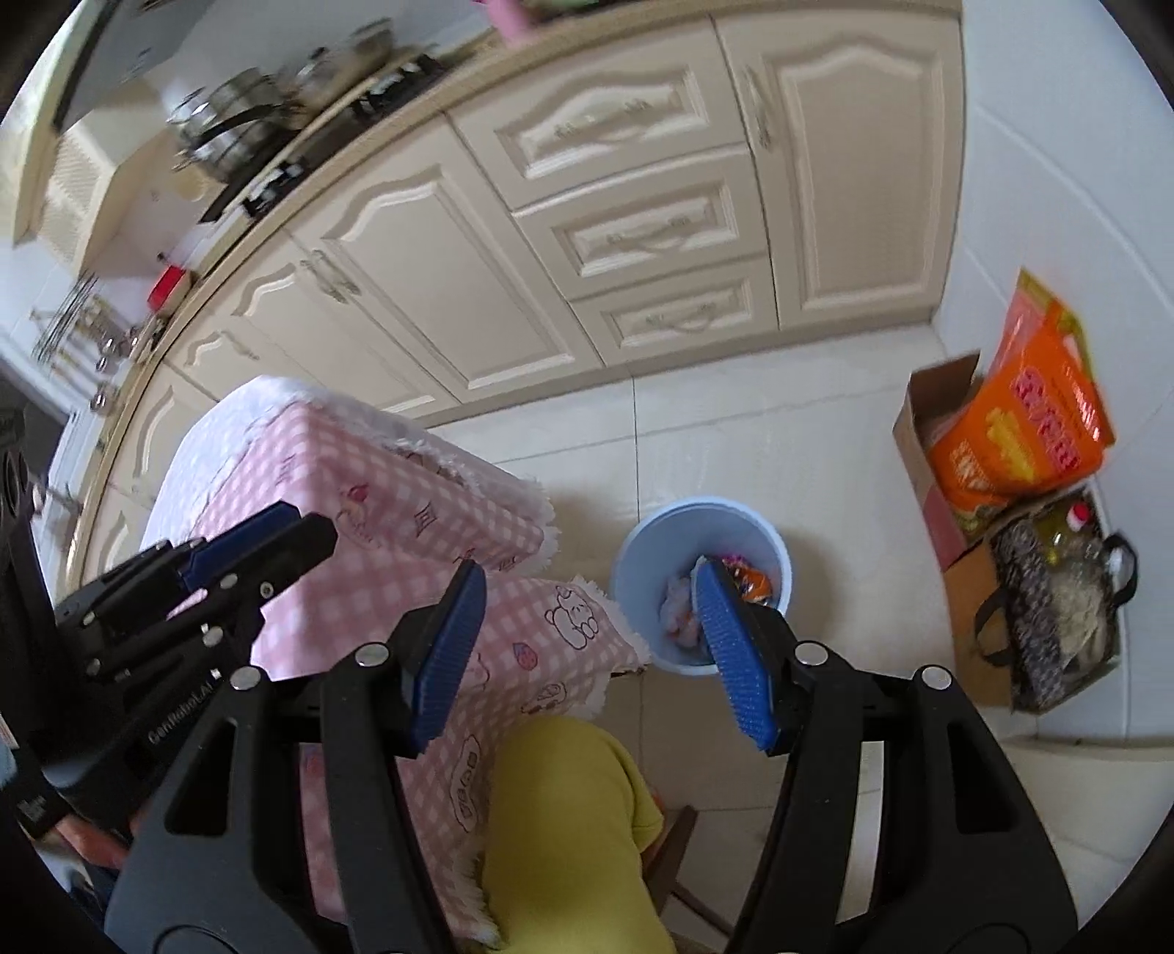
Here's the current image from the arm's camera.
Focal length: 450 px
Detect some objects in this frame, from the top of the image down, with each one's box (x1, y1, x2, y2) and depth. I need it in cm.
1. beige kitchen cabinet: [451, 20, 745, 209]; 52.1 cm
2. black gas stove: [241, 54, 448, 221]; 65.5 cm
3. beige kitchen cabinet: [290, 118, 601, 403]; 71.2 cm
4. beige kitchen cabinet: [517, 145, 767, 301]; 69.6 cm
5. beige kitchen cabinet: [167, 233, 456, 416]; 83.9 cm
6. beige kitchen cabinet: [574, 255, 779, 365]; 87.5 cm
7. pink checkered tablecloth: [193, 403, 648, 944]; 34.1 cm
8. blue plastic bucket: [610, 497, 792, 676]; 69.7 cm

